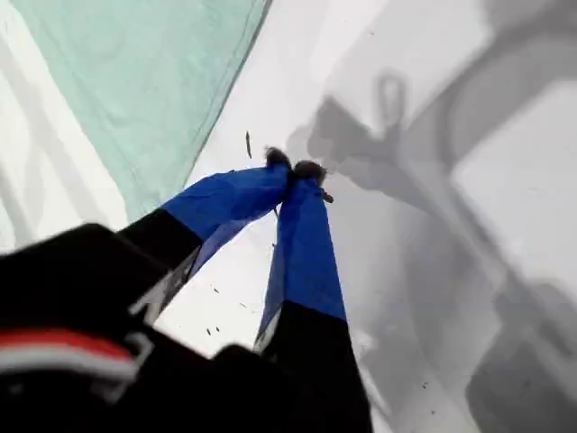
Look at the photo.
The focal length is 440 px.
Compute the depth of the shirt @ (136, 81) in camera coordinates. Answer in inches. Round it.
11 inches.
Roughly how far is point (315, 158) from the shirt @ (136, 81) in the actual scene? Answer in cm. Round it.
14 centimeters.
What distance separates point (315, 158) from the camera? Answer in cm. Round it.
19 centimeters.
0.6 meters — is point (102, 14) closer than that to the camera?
Yes.
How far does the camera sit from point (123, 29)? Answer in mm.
265 millimeters.
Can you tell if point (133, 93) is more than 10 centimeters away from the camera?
Yes.
